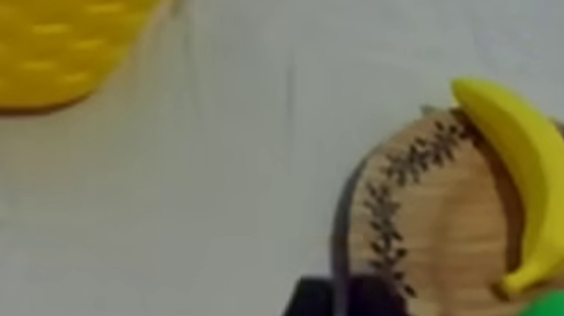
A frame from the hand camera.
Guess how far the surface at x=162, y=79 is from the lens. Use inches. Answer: 18
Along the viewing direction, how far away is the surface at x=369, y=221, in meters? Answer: 0.40
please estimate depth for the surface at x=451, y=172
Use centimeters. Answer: 45
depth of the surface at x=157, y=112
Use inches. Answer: 17
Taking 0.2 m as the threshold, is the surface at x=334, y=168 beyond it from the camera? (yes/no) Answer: Yes
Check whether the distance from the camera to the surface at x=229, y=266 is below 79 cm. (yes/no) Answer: Yes
